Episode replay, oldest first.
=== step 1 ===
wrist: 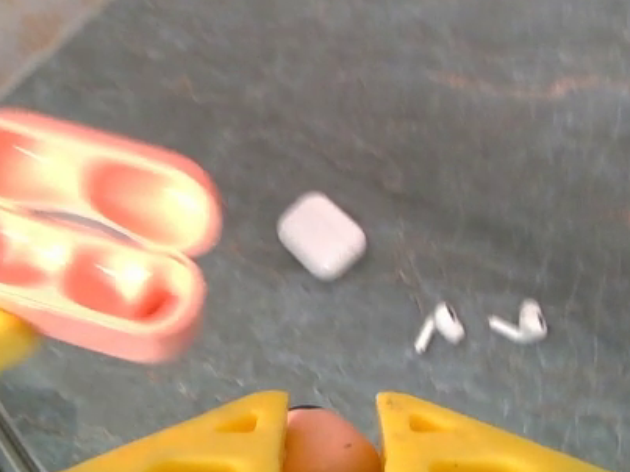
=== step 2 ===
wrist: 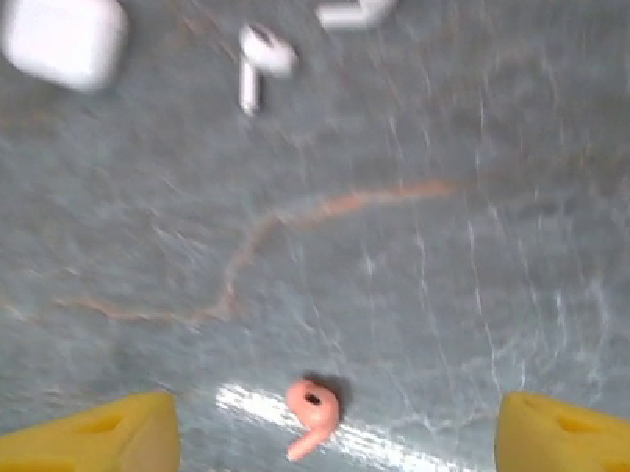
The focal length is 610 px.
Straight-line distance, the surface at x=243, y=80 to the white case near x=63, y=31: 8.5cm.
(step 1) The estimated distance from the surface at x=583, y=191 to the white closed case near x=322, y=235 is 17.2cm.
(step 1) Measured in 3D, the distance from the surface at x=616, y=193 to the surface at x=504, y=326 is 11.6cm.
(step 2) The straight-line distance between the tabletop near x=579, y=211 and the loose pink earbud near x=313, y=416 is 11.9cm.
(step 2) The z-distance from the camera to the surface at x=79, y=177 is 28.5cm.
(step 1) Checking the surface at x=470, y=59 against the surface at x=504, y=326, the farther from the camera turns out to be the surface at x=470, y=59.
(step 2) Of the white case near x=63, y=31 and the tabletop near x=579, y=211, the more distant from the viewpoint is the white case.
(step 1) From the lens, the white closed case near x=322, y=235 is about 40.7cm away.
